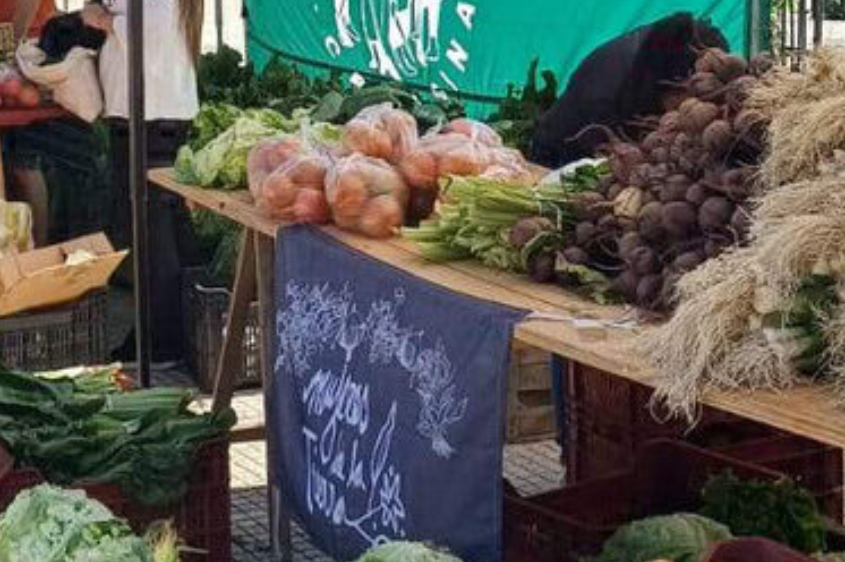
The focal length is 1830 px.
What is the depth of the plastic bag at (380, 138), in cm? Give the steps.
Edges: (342, 137), (418, 137)
True span ≈ 19.8 cm
Span in the image = 418 − 342 = 76 px
Distance = focal length × true span ÷ span in the image = 1830 × 19.8 ÷ 76 = 476.8 cm
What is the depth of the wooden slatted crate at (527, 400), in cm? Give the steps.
Edges: (530, 347), (530, 443)
True span ≈ 30.6 cm
Span in the image = 443 − 347 = 96 px
Distance = focal length × true span ÷ span in the image = 1830 × 30.6 ÷ 96 = 583.3 cm
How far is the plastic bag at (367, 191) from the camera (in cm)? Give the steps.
Edges: (367, 156), (367, 238)
True span ≈ 20.6 cm
Span in the image = 238 − 156 = 82 px
Distance = focal length × true span ÷ span in the image = 1830 × 20.6 ÷ 82 = 459.7 cm
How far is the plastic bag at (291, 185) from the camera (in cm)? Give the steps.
Edges: (293, 135), (294, 224)
True span ≈ 23.1 cm
Span in the image = √((294 − 293)² + (224 − 135)²) = 89 px
Distance = focal length × true span ÷ span in the image = 1830 × 23.1 ÷ 89 = 475.0 cm
